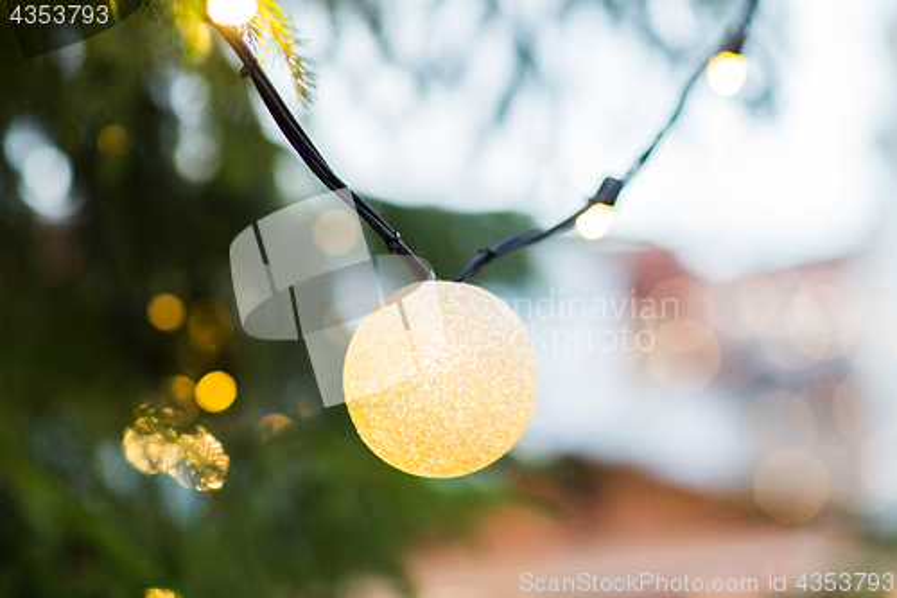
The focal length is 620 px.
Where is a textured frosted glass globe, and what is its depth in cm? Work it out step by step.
Position in the image: (440, 379)
Opposite edges: (388, 462), (496, 297)
Size in the image = √((496 - 388)² + (462 - 297)²) = 197 px
Real size ≈ 6.0 cm
Depth = focal length × real size / size in the image = 620 × 6.0 / 197 = 18.9 cm
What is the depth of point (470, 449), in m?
0.192
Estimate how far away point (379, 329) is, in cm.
18.9
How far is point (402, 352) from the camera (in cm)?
18.6
